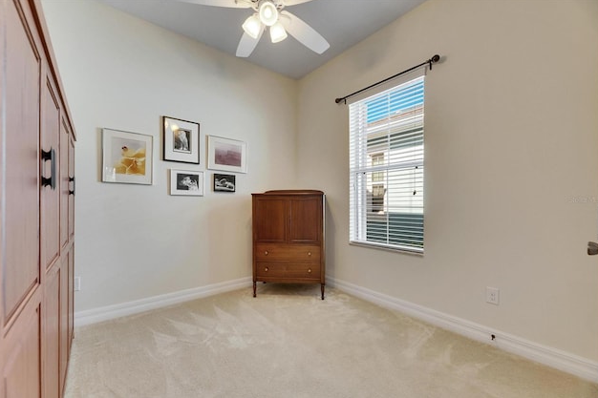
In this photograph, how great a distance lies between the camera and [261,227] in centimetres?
288

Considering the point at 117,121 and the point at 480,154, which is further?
the point at 117,121

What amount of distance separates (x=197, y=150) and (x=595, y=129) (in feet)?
10.1

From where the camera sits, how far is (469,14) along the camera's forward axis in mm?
2046

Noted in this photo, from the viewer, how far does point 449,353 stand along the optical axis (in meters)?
1.80

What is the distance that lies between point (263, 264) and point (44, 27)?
247 centimetres

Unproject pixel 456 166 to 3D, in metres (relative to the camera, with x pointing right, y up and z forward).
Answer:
(1.27, 0.26, 2.14)

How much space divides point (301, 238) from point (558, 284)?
1998 mm

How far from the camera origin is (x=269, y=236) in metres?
2.88

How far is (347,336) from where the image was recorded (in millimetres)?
2028

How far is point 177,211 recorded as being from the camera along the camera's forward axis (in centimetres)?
271

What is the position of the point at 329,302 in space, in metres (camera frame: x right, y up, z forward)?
(0.31, -1.07, 2.72)

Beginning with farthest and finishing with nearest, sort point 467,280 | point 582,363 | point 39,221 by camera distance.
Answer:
point 467,280 → point 582,363 → point 39,221

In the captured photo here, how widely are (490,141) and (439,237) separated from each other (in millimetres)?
828

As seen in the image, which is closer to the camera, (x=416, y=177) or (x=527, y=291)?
(x=527, y=291)

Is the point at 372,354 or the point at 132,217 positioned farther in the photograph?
the point at 132,217

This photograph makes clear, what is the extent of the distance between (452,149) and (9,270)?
253 cm

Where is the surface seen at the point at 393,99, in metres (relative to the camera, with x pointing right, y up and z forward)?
(0.94, 0.99, 2.63)

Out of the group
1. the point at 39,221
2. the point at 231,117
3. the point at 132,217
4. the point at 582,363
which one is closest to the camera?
the point at 39,221

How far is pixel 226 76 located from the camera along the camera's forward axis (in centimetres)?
306

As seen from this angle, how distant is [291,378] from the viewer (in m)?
1.54

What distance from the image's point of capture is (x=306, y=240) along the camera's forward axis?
2.84m

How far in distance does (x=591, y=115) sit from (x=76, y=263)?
3.75 meters
